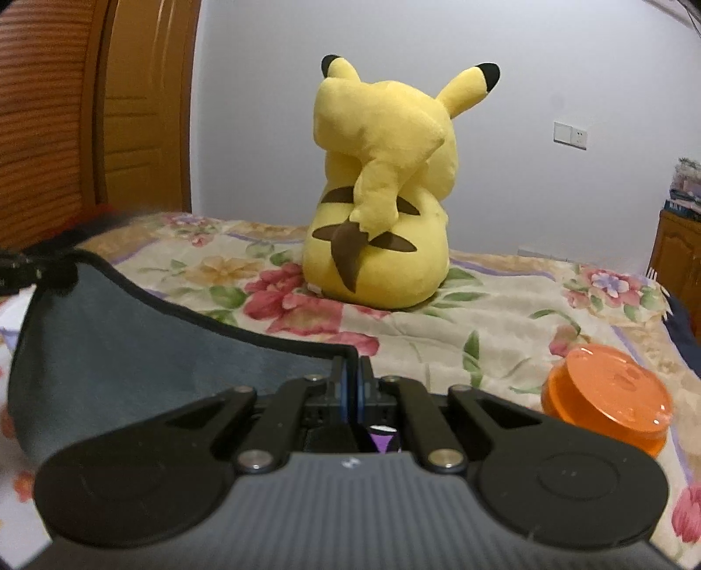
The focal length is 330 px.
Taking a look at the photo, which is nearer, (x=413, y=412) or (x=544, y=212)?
(x=413, y=412)

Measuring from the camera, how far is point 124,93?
3.443 feet

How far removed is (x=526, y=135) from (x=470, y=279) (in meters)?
1.004

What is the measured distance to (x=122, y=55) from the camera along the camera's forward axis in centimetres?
93.4

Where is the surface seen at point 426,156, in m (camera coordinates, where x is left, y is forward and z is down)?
(-0.099, 0.403, -0.177)

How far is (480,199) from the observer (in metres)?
1.337

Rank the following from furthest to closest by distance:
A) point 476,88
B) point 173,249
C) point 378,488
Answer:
1. point 173,249
2. point 476,88
3. point 378,488

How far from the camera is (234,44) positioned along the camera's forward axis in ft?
4.303

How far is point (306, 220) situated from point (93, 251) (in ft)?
3.791

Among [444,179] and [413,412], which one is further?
[444,179]

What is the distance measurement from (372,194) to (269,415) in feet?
1.226

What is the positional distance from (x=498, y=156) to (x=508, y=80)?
0.363 m

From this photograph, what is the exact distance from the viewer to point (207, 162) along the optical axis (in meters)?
1.649

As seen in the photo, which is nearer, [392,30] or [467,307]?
[467,307]

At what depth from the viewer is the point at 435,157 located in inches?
17.69

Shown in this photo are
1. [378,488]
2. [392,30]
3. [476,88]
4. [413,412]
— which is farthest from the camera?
[392,30]

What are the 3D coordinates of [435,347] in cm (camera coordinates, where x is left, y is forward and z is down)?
(-10.6, 40.8, 7.8)

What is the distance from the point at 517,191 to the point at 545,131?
0.319m

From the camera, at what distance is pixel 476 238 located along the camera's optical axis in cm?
141.2

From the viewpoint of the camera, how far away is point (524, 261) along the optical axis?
0.673 m

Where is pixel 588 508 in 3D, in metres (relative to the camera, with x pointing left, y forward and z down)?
(-0.039, 0.033, 0.037)

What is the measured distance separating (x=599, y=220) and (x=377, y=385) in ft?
5.274

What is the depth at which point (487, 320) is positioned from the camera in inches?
18.30
